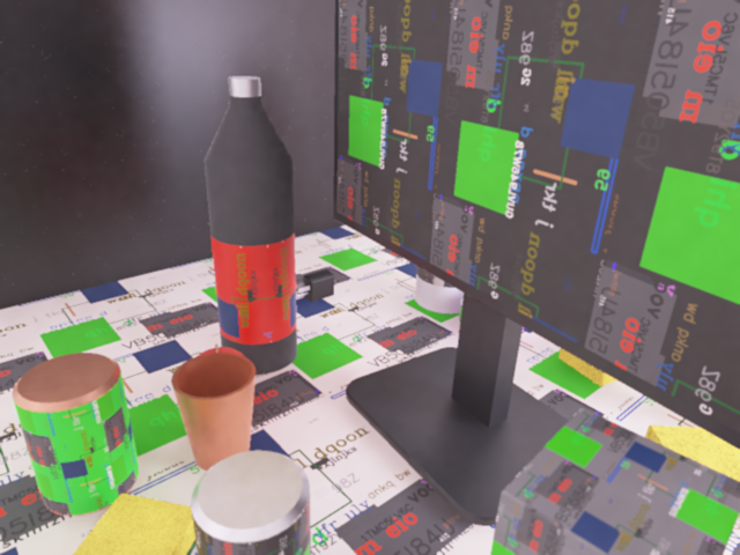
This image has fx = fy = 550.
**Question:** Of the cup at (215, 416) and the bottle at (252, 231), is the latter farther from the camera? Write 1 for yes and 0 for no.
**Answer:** 1

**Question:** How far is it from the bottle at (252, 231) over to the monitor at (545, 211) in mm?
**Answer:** Around 282 millimeters

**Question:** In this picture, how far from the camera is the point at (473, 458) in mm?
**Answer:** Around 494 millimeters

